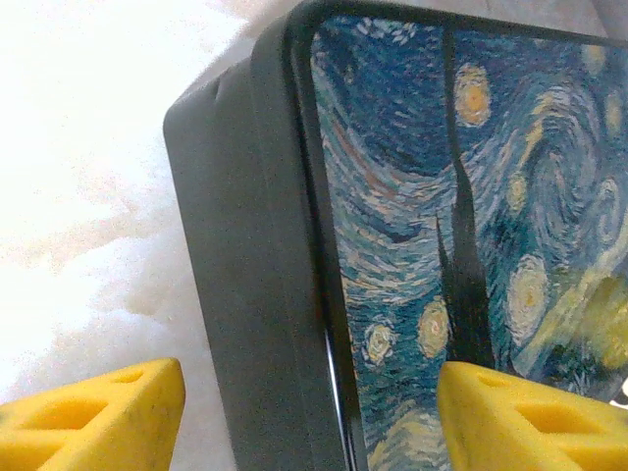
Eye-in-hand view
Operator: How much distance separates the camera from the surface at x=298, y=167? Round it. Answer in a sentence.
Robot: The range from the camera to the surface at x=298, y=167 is 0.08 metres.
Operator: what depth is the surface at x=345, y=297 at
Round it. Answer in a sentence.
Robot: Measured from the camera, the surface at x=345, y=297 is 0.08 metres away.
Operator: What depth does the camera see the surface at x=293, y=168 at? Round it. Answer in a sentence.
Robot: In camera coordinates, the surface at x=293, y=168 has a depth of 0.08 metres.
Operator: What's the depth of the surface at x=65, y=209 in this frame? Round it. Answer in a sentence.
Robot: The distance between the lens and the surface at x=65, y=209 is 0.12 metres.
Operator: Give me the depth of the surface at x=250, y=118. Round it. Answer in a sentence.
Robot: In camera coordinates, the surface at x=250, y=118 has a depth of 0.09 metres.
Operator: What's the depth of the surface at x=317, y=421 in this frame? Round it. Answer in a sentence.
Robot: By my estimate, the surface at x=317, y=421 is 0.09 metres from the camera.
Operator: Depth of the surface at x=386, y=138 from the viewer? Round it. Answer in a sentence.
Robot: Seen from the camera, the surface at x=386, y=138 lies at a depth of 0.09 metres.
